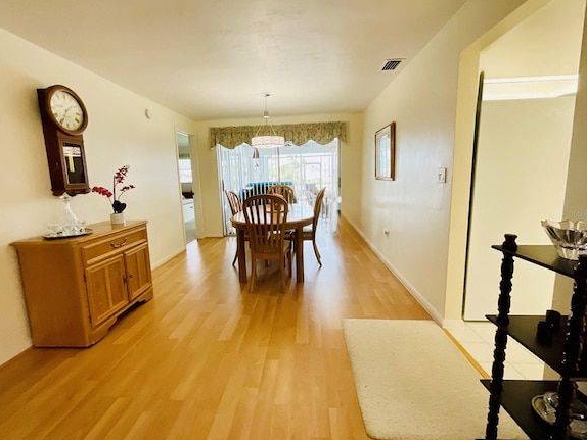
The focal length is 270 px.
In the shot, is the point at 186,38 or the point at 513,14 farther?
the point at 186,38

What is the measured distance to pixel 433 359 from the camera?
1871 mm

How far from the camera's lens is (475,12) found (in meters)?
1.73

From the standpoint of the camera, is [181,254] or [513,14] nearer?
[513,14]

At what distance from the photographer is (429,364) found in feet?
5.99

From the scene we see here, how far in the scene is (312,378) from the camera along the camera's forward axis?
1715 mm

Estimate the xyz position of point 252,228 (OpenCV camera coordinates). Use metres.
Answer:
(-0.45, 0.08, 2.89)

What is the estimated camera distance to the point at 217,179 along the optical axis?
17.9 feet

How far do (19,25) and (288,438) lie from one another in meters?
3.07

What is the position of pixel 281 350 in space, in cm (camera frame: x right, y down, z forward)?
(-9, 94, 198)

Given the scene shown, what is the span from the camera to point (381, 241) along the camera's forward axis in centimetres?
394

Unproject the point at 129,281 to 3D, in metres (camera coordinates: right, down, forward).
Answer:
(-1.51, 0.56, 2.45)

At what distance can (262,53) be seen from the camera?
2.41 m

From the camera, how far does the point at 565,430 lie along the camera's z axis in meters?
0.87

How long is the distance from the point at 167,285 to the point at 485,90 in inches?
146

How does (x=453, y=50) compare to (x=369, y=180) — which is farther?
(x=369, y=180)

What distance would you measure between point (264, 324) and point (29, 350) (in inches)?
69.4

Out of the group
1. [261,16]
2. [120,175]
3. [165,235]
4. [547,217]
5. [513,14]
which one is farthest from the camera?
[165,235]

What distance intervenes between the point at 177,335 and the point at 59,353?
32.0 inches

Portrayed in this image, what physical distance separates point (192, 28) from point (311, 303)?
2508mm

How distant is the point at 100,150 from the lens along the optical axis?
2762 millimetres

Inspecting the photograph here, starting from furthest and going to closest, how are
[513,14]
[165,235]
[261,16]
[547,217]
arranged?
1. [165,235]
2. [547,217]
3. [261,16]
4. [513,14]

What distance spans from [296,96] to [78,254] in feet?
10.7
